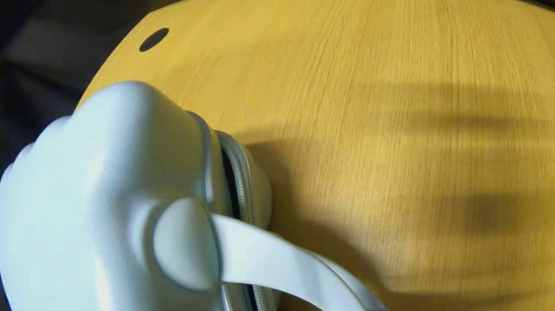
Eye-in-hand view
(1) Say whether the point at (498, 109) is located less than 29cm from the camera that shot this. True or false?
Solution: True.
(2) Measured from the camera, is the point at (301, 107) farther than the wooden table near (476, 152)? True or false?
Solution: True.
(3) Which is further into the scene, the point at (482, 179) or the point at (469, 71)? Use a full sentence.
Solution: When the point at (482, 179) and the point at (469, 71) are compared by camera distance, the farther is the point at (469, 71).
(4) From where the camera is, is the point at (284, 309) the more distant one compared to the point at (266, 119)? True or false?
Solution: False.
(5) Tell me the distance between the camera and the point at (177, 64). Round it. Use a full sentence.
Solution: From the lens, the point at (177, 64) is about 31cm away.
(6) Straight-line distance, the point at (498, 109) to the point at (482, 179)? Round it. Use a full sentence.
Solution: The distance separating the point at (498, 109) and the point at (482, 179) is roughly 7cm.
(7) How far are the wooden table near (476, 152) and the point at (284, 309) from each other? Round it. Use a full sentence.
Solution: As the crow flies, the wooden table near (476, 152) to the point at (284, 309) is 19cm.
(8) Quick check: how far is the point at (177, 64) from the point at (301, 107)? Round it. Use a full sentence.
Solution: The actual distance between the point at (177, 64) and the point at (301, 107) is close to 20cm.
